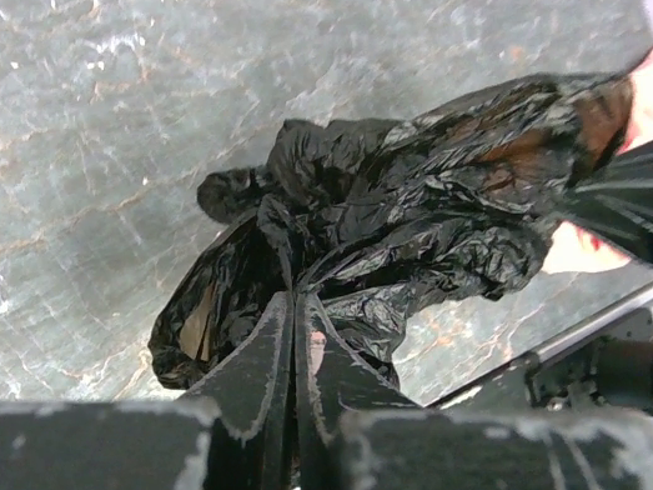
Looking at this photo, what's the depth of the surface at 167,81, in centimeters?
It's 33.7 centimeters away.

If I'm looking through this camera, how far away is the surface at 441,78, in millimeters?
463 millimeters.

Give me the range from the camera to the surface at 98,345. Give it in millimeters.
Depth: 302 millimeters.

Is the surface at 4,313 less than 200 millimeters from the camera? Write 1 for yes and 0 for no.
0

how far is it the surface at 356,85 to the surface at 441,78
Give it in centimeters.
I get 9.1 centimeters.

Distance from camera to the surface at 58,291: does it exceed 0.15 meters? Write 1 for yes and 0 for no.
1

